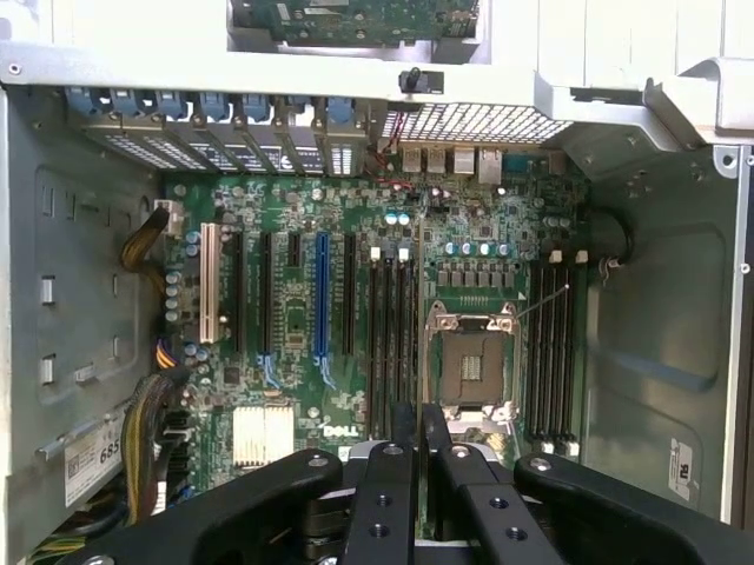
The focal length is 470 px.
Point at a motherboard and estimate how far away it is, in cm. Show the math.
Pixel: (310, 285)
Edge pixels: (165, 334), (515, 314)
Span in pixels = √((515 − 165)² + (334 − 314)²) = 351 px
Real span ≈ 26.6 cm
Distance from the camera = focal length × real span / span in pixels = 470 × 26.6 / 351 = 35.6 cm
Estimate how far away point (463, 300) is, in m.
0.358
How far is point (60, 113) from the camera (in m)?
0.226
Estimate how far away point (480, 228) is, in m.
0.356
